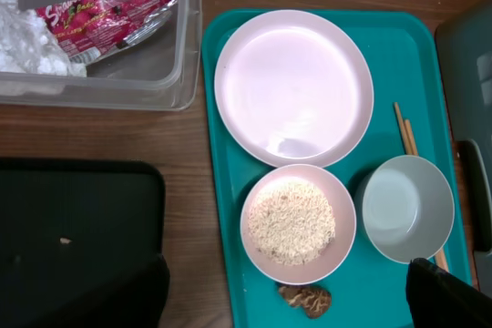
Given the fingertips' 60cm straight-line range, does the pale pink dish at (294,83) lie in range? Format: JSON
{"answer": true}
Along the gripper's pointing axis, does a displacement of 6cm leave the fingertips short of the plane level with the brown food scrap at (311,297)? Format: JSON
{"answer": true}
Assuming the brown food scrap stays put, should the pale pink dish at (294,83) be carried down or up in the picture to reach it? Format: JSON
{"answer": "down"}
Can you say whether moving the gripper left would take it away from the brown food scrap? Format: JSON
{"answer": true}
